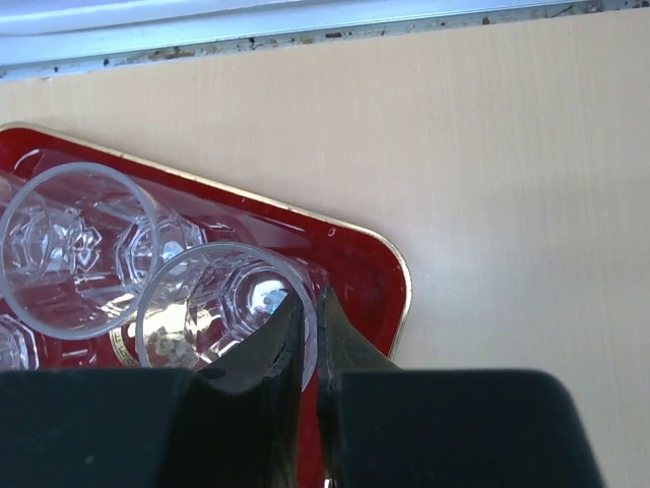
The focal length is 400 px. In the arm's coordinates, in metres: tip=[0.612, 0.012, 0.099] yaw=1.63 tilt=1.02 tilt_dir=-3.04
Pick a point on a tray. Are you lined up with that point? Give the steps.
Tray: at (367, 268)
Going straight down, the gripper lands at: (312, 298)
Error right in the image ≈ 0.022 m
Error up in the image ≈ 0.016 m
Image right, in the arm's axes = (cos(yaw), sin(yaw)) = (cos(1.63), sin(1.63)) = (-0.059, 0.998)
Image up, in the arm's axes = (-sin(yaw), cos(yaw)) = (-0.998, -0.059)
Move = error right * image right + error up * image up = 0.022 * (-0.059, 0.998) + 0.016 * (-0.998, -0.059) = (-0.017, 0.021) m
Goal = tip + move = (0.612, 0.012) + (-0.017, 0.021) = (0.595, 0.033) m
Length of the move = sqrt((-0.017)^2 + 0.021^2) = 0.027 m
Lined up (within 0.02 m)? 0.027 >= 0.02, so no
